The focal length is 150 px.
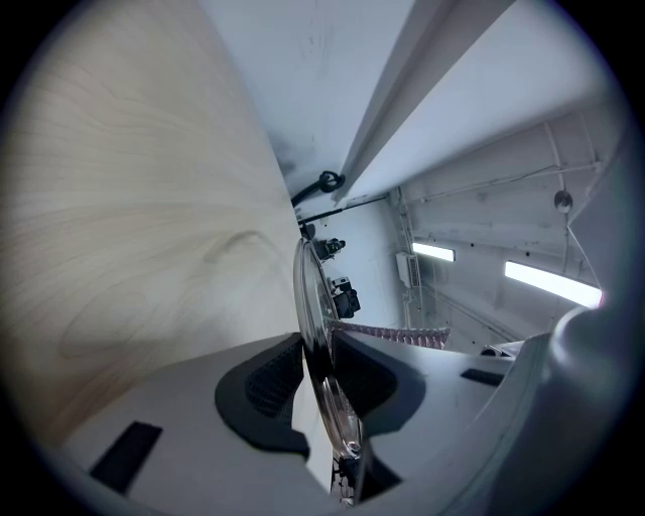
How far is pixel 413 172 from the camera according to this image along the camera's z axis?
7.197 ft

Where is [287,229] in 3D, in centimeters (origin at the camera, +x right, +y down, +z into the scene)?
(-9.4, -7.5, 43.0)

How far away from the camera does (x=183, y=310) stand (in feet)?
0.218

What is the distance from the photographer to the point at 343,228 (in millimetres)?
4208

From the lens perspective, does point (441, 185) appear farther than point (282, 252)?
Yes

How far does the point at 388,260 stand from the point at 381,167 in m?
3.363

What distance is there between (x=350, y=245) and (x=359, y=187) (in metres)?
2.082

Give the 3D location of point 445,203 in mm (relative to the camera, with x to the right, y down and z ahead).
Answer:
(2396, -996, 2340)

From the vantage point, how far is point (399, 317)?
451.8 centimetres

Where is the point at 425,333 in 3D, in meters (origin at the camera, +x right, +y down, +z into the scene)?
(0.084, 0.062, 0.100)

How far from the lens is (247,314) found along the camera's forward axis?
12.9cm

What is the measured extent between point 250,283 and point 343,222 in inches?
165.55

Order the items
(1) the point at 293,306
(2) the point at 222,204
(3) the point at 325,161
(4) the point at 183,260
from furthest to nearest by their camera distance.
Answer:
(3) the point at 325,161, (1) the point at 293,306, (2) the point at 222,204, (4) the point at 183,260

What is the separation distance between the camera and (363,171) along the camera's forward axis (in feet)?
5.054

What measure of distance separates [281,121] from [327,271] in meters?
3.918

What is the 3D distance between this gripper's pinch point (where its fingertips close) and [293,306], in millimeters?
184

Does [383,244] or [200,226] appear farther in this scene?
[383,244]

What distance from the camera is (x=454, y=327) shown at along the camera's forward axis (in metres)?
2.988

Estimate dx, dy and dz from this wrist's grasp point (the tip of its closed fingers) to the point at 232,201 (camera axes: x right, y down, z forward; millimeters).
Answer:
(-111, -117, 49)

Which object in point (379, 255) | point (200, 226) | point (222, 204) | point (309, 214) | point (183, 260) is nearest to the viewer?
point (183, 260)

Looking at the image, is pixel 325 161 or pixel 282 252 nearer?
pixel 282 252

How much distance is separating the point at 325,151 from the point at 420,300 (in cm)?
455.9

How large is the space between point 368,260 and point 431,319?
278.9cm

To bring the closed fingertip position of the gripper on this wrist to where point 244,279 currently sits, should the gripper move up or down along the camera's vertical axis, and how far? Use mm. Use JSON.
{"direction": "up", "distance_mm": 29}

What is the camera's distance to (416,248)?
10.371 ft

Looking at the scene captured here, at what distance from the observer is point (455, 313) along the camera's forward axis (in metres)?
2.896

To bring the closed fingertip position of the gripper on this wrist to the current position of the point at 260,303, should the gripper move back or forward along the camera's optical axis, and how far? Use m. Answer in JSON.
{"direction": "forward", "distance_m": 0.049}
